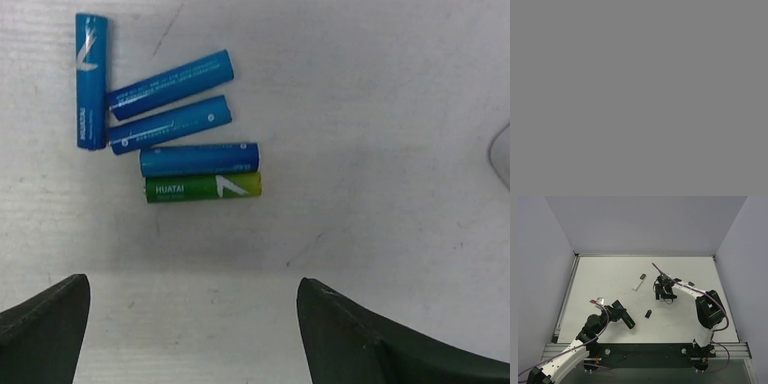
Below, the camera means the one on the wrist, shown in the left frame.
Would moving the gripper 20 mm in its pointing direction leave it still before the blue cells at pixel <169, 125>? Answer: yes
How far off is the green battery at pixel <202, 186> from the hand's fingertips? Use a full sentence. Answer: The Euclidean distance from the gripper fingertips to the green battery at pixel <202, 186> is 36 mm.
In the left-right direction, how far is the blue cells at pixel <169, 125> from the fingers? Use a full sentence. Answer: Laterally, the blue cells at pixel <169, 125> lies away from the gripper tips by 7 mm left.
